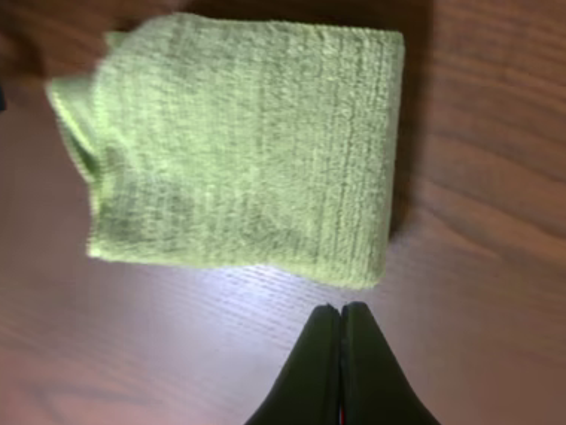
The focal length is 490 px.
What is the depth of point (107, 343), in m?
0.323
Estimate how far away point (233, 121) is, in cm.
20.8
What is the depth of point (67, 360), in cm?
33.7
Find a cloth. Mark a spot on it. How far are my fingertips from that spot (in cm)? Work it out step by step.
Where the fingertips would meet: at (332, 339), depth ≈ 9.5 cm
Cloth: at (227, 121), depth ≈ 20.9 cm
Ahead = object depth - fingertip depth = 20.9 - 9.5 = 11.4 cm
Right of the fingertips ≈ -4.6 cm
Down from the fingertips ≈ -5.2 cm
Distance = √(ahead² + right² + down²) = √(11.4² + (-4.6)² + (-5.2)²) = 13.3 cm
